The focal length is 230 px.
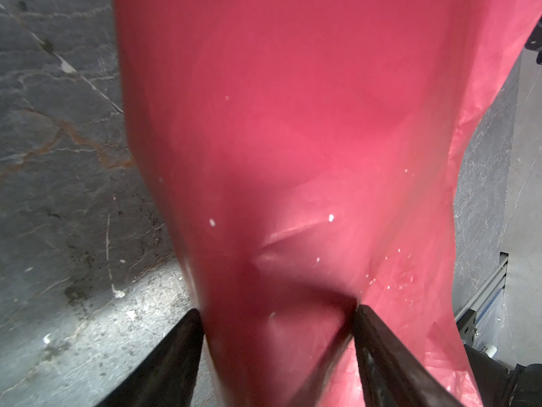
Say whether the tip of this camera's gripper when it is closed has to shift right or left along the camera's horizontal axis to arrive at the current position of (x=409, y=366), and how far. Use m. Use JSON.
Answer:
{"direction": "right", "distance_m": 0.034}

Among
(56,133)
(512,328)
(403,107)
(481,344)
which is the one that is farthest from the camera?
(512,328)

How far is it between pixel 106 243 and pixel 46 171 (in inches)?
1.38

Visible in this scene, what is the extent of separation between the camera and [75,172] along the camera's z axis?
0.098m

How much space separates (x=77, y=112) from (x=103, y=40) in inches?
1.20

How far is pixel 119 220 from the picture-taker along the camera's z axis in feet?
0.358

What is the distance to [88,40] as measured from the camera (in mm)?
93

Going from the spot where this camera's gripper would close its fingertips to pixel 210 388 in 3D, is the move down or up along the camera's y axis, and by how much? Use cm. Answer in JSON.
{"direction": "down", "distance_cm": 6.2}

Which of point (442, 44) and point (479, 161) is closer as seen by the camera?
point (442, 44)

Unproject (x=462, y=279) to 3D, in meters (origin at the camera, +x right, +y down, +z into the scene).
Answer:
(0.321, 0.119, 0.372)

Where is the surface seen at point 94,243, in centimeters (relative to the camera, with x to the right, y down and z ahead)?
(-7.9, 1.6, 10.5)

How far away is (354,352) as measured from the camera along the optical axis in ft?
0.307

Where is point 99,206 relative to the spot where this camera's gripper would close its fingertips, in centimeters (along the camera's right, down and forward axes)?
(-7.9, -4.6, 0.8)

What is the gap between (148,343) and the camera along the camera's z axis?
0.124m

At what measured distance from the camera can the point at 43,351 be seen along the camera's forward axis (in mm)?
103

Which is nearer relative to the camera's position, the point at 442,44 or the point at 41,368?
the point at 442,44

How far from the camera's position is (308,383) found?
0.271 ft

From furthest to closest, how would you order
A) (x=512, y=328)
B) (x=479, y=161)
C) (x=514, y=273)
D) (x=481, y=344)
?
(x=512, y=328)
(x=514, y=273)
(x=481, y=344)
(x=479, y=161)

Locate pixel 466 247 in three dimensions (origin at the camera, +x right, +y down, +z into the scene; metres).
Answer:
(0.321, 0.066, 0.363)

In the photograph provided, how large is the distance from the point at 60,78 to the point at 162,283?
0.095 meters

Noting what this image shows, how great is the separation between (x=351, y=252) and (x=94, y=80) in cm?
12.1

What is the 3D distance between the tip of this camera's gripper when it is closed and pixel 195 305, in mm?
55

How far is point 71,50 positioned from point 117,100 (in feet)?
0.069

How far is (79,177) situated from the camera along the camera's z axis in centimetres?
9.9

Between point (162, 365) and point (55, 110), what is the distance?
3.88 inches

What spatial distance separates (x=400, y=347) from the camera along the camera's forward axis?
66 mm

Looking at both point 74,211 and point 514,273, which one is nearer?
point 74,211
